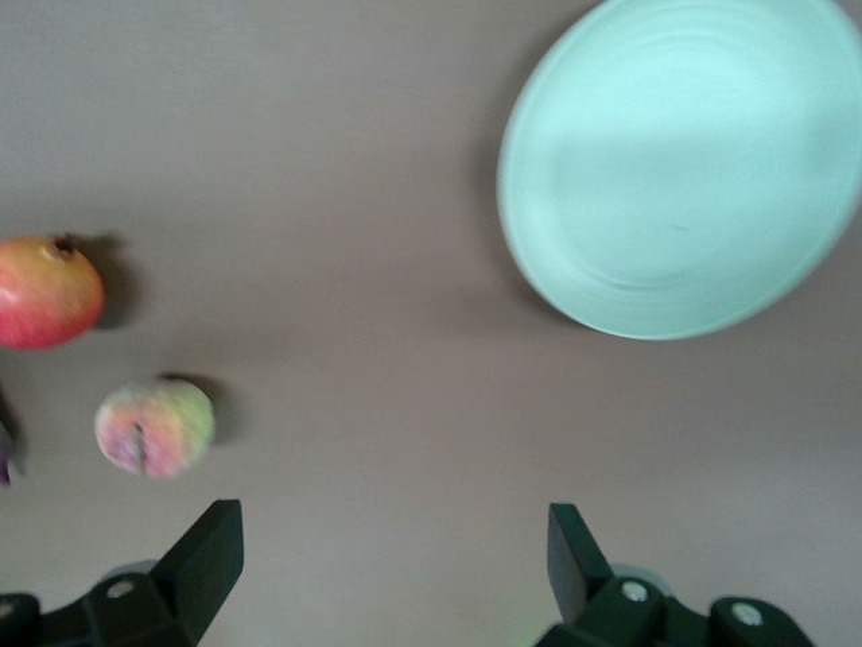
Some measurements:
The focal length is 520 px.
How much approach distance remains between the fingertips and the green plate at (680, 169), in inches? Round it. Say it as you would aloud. Eight inches
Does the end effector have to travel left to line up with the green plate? No
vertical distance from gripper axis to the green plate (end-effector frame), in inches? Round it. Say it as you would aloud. Up six inches
